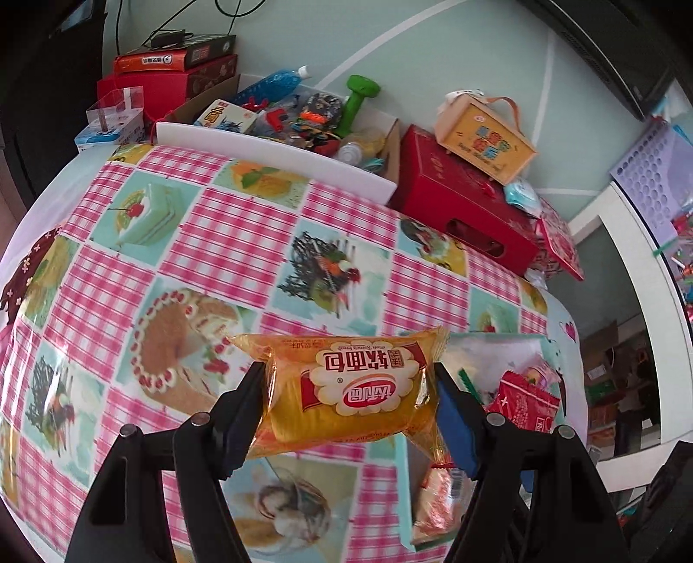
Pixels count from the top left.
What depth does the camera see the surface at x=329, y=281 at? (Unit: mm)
approx. 294 mm

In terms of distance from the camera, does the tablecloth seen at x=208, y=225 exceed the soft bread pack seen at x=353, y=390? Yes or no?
yes

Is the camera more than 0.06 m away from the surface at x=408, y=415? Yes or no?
yes

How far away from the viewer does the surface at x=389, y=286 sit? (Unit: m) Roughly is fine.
approx. 0.32 m

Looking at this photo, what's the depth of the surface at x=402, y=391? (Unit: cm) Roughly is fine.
approx. 10 cm

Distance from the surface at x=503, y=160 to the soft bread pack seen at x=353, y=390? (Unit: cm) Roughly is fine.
approx. 62 cm

